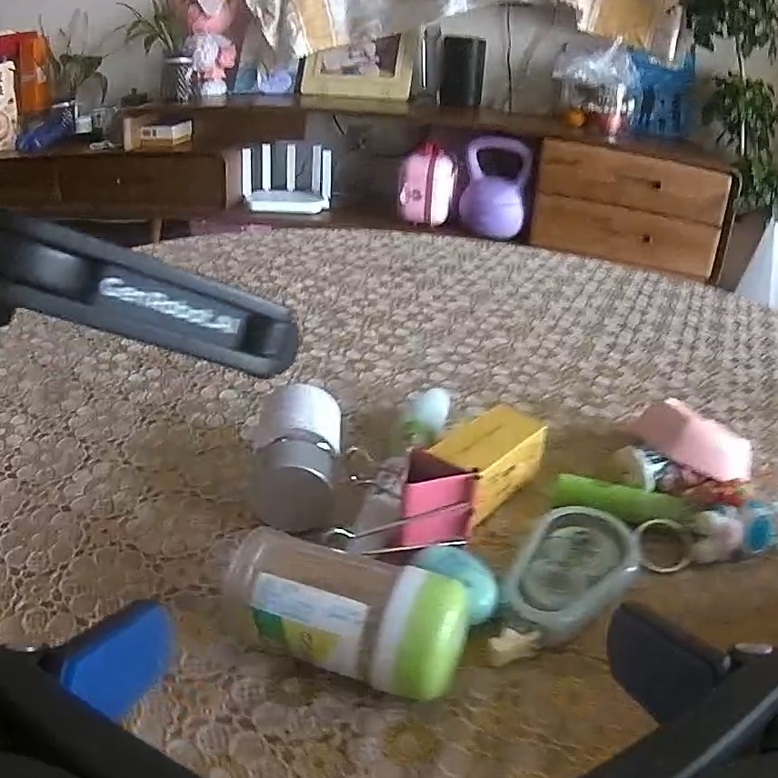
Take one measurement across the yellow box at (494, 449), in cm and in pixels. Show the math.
Actual size ≈ 4.0 cm
Edge pixels: (475, 419), (519, 489)
Size in the image = √((519 - 475)² + (489 - 419)²) = 83 px
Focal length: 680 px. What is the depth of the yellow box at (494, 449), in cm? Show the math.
Depth = focal length · actual size / size in the image = 680 · 4.0 / 83 = 32.8 cm
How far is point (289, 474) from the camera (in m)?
0.288
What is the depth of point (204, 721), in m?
0.221
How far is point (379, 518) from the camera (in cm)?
29.7
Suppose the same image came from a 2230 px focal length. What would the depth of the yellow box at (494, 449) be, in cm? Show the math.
Depth = focal length · actual size / size in the image = 2230 · 4.0 / 83 = 107.5 cm
